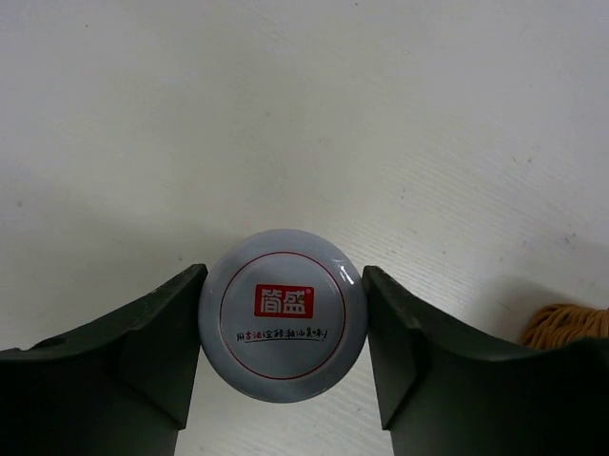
**Question:** Kindly provide the distance between the surface at (x=180, y=215) and the surface at (x=110, y=74). Measure in cm. Digits only.
**Answer:** 9.9

**Question:** Kindly provide the distance between the surface at (x=284, y=223) and the surface at (x=517, y=53). Measure in cm. Digits only.
**Answer:** 20.7

**Question:** Kindly provide the distance between the surface at (x=258, y=104) and the surface at (x=222, y=252). Measure in cm. Digits only.
**Answer:** 9.6

**Question:** What distance is the surface at (x=110, y=74) from the camera at (cm)? Digits only.
**Answer:** 22.8

